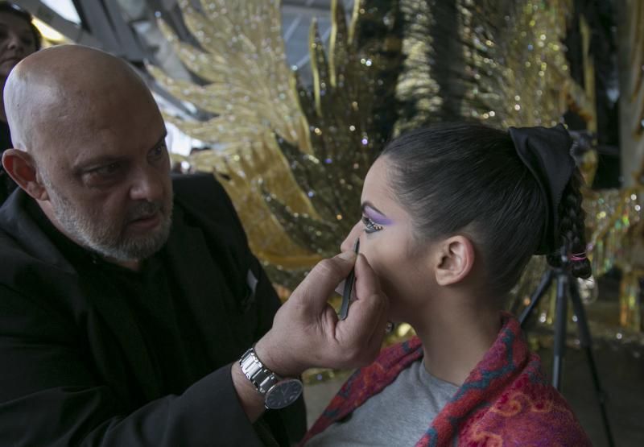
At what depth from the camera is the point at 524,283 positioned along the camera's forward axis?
7.15ft

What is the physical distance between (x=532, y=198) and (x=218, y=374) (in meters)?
0.48

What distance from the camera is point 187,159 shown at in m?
2.20

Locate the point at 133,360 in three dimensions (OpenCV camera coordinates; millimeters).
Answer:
(-304, 220, 864)

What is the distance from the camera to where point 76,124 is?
2.65 feet

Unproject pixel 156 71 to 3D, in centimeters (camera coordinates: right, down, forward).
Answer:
(-69, -63, 222)

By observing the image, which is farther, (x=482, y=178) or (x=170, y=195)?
(x=170, y=195)

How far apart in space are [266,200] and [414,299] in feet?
4.51

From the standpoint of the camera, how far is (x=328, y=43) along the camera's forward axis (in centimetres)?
213

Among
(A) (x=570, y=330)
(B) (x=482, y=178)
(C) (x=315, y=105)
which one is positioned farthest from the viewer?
(A) (x=570, y=330)

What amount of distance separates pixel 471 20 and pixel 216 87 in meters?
1.03

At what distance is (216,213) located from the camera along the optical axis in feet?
4.03

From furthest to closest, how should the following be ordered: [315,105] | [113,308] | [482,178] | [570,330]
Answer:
[570,330], [315,105], [113,308], [482,178]

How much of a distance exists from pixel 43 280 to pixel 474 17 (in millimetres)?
1836

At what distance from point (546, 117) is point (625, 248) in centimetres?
68

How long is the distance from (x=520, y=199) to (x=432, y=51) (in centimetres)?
152

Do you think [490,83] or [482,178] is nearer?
[482,178]

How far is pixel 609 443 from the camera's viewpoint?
5.21ft

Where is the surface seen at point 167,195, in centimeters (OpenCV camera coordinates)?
(-27, -5, 93)

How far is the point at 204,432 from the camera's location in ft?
2.26

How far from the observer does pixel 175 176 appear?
1.26 metres

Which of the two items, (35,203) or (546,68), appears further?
(546,68)

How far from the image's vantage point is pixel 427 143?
0.76 meters
